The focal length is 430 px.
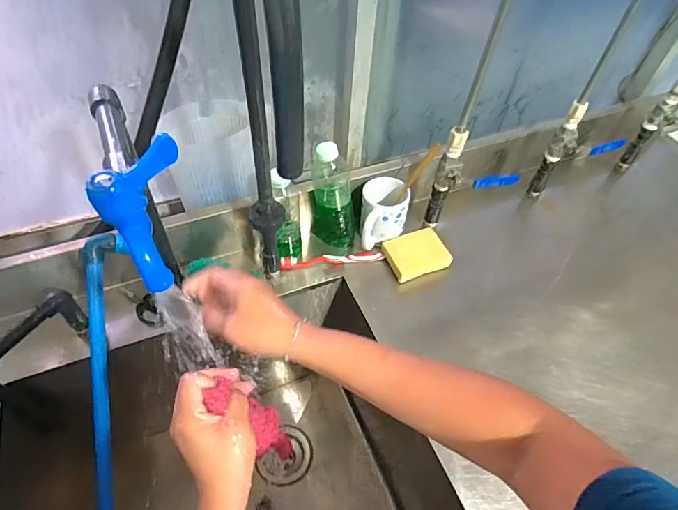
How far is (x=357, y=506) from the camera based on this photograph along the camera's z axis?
828 mm

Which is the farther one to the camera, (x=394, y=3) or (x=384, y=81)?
(x=384, y=81)

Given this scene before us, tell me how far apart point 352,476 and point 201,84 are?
2.549 feet

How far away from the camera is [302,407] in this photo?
0.942m

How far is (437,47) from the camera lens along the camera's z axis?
2.468 feet

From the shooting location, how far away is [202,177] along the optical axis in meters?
0.650

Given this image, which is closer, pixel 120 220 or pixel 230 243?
pixel 120 220

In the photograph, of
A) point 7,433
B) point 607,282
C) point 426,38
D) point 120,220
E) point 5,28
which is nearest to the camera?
point 120,220

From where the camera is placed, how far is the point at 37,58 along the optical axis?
1.837ft

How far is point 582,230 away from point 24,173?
112.0 centimetres

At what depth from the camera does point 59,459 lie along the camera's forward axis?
2.138 feet

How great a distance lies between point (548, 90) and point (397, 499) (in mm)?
894

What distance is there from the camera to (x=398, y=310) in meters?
0.722

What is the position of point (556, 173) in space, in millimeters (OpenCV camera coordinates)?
(524, -196, 1043)

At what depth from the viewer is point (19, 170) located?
645 mm

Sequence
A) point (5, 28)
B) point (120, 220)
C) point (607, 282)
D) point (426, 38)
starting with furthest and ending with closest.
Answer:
point (607, 282)
point (426, 38)
point (5, 28)
point (120, 220)

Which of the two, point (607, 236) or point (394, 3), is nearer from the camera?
point (394, 3)

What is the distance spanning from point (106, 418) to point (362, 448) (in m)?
0.499

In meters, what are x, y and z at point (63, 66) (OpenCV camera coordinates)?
(-0.374, -0.255, 0.574)

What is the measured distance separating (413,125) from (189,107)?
1.356ft

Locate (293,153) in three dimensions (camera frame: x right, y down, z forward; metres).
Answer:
(-0.033, -0.071, 0.301)

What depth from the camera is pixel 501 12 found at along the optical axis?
0.530 metres

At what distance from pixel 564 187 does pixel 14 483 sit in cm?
119.3
